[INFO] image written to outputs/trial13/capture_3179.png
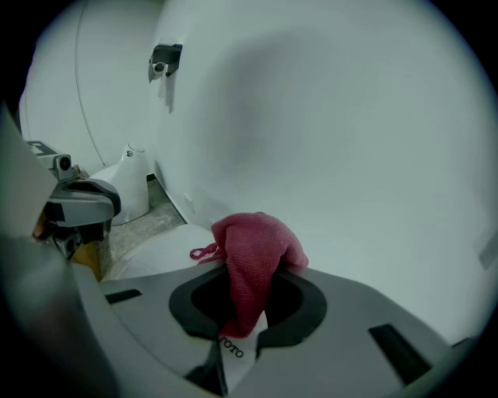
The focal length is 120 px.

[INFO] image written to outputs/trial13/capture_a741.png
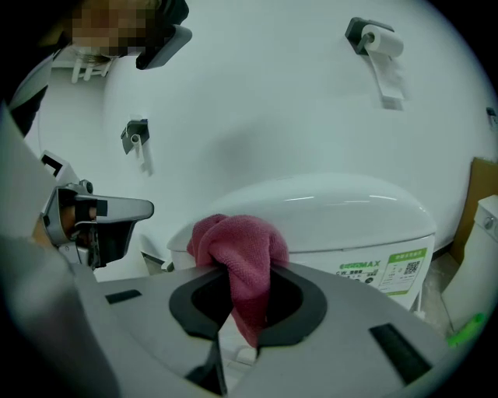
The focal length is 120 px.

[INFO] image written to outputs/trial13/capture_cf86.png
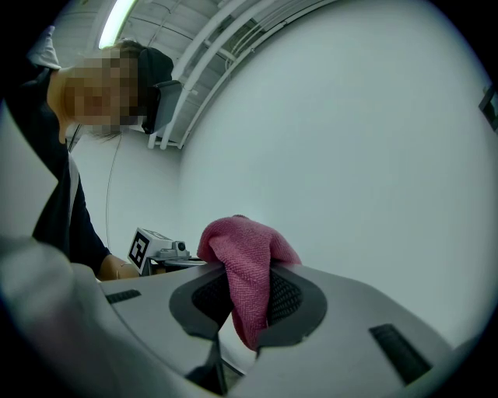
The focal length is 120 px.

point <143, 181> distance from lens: 1.117 m
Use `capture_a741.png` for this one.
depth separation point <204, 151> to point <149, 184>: 0.168 m
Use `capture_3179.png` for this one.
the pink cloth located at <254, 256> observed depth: 0.079 m
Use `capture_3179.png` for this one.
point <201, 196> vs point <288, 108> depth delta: 0.323 m
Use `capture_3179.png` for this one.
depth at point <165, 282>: 0.049 m
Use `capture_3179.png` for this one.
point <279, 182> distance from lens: 0.217 m
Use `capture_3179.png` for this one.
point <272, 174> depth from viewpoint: 0.219 m
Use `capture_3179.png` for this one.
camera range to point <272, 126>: 0.181 m
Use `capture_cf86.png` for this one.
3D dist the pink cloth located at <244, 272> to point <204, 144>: 1.089 m
